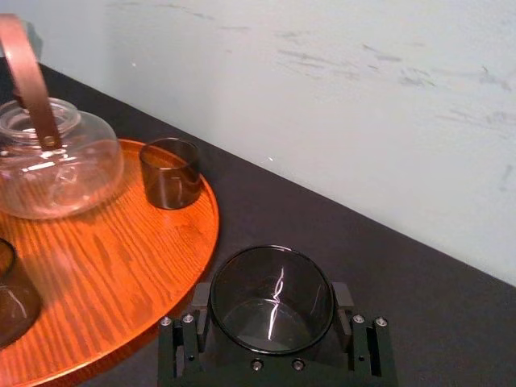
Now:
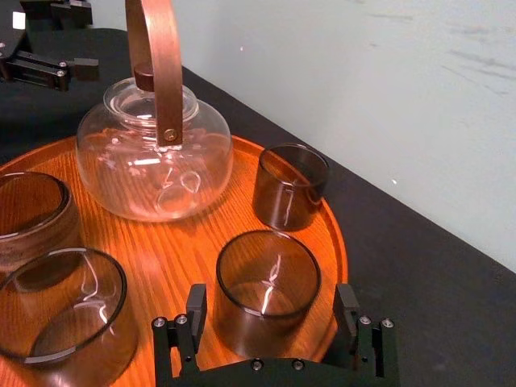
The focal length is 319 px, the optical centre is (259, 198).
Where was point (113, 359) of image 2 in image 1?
[14, 314]
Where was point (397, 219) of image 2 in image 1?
[272, 188]
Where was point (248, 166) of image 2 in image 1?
hidden
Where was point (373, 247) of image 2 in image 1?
[249, 211]
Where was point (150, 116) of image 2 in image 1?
[34, 129]
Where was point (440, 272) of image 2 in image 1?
[301, 221]
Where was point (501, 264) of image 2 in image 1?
[353, 208]
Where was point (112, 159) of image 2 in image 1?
[7, 169]
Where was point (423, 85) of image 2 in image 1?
[269, 79]
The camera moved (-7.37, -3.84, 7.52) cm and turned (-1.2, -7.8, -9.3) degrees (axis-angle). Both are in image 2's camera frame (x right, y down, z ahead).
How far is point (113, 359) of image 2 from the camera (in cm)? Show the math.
In image 1: (14, 314)
Lens distortion: small
Corrected for the turn = (14, 314) rotated by (1.2, 7.8, 9.3) degrees = (65, 263)
Parallax in y = 263 - 359 = -96 px
Pixels from centre = 263 - 198 = 65 px
Depth = (focal length × move down - pixels from centre × move ahead) / parallax = (319 × (-3.84) - 65 × 7.52) / (-96) = (-1224.96 - 488.8) / (-96) = -1713.76 / (-96) = 17.9 cm
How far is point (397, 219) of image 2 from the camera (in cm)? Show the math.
In image 1: (272, 188)
Lens distortion: small
Corrected for the turn = (272, 188) rotated by (1.2, 7.8, 9.3) degrees = (318, 187)
Parallax in x = 318 - 397 = -79 px
Pixels from centre = 318 - 259 = 59 px
Depth = (focal length × move right - pixels from centre × move ahead) / parallax = (319 × (-7.37) - 59 × 7.52) / (-79) = (-2351.03 - 443.68) / (-79) = -2794.71 / (-79) = 35.4 cm
